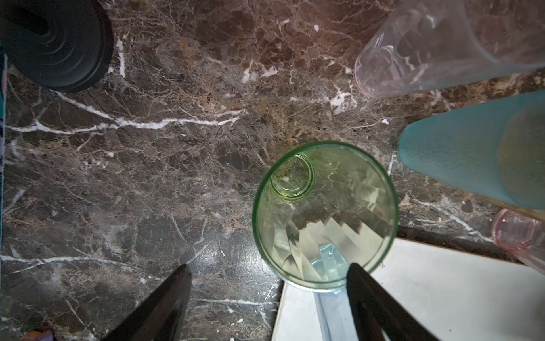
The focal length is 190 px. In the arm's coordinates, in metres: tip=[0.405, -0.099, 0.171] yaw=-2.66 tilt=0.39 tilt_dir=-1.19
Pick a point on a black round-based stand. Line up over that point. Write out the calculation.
Black round-based stand: pixel (55, 34)
Where the gripper would land: (266, 258)
Error right in the image ≈ -0.219 m
Error up in the image ≈ 0.172 m
Image right, in the arm's axes = (cos(yaw), sin(yaw)) = (cos(-2.66), sin(-2.66)) = (-0.886, -0.463)
Image up, in the arm's axes = (-sin(yaw), cos(yaw)) = (0.463, -0.886)
Move = error right × image right + error up × image up = -0.219 × (-0.886, -0.463) + 0.172 × (0.463, -0.886) = (0.274, -0.051) m
Target = tip + move = (0.405, -0.099) + (0.274, -0.051) = (0.679, -0.150) m
Length of the move = √(0.274² + (-0.051)²) = 0.279 m
Already lined up (within 0.02 m)? 0.279 ≥ 0.02, so no
